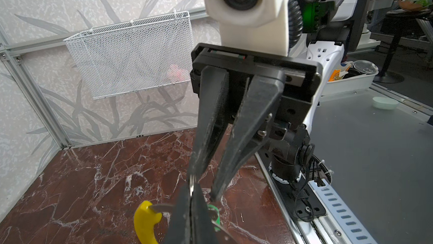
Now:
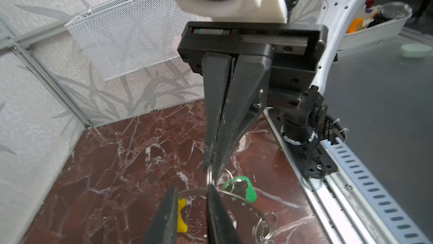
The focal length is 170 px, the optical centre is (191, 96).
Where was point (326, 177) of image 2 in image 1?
[315, 221]
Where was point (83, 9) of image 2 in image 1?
[84, 28]
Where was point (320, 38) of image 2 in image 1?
[317, 72]
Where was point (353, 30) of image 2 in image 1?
[333, 79]
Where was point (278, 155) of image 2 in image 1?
[266, 193]
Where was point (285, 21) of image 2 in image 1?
[286, 55]
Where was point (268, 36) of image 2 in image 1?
[271, 65]
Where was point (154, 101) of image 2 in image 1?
[141, 126]
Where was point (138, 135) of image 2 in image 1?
[119, 161]
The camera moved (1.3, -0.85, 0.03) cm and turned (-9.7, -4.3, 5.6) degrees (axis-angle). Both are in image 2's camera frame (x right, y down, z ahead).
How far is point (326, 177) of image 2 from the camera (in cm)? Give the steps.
In image 1: (315, 221)
Lens distortion: small, but non-square pixels can throw off triangulation
Depth by eye: about 35.3 cm
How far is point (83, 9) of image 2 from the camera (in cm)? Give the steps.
In image 1: (84, 28)
Lens distortion: small, but non-square pixels can throw off triangulation
Depth by eye: about 53.8 cm
